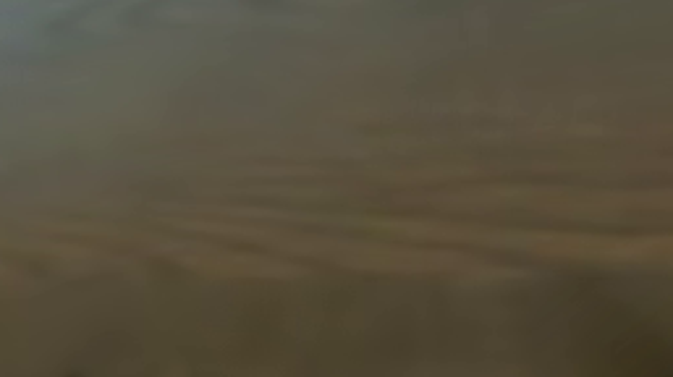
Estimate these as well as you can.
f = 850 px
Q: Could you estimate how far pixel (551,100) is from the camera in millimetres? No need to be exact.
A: 412 millimeters
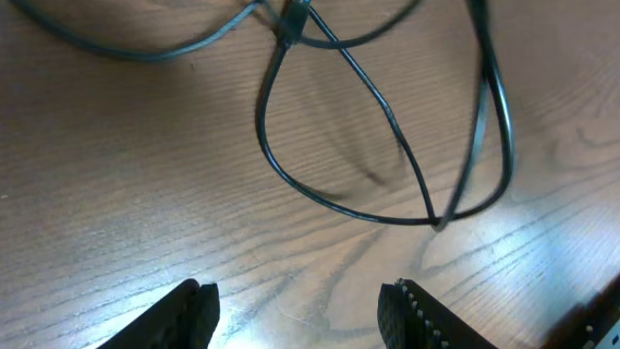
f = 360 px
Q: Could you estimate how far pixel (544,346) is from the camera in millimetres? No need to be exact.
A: 377 millimeters
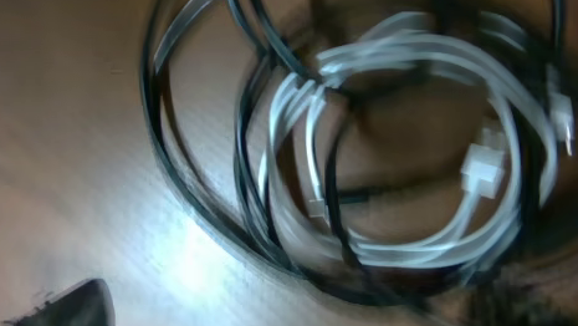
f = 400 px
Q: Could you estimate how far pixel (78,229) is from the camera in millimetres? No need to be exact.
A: 227 millimeters
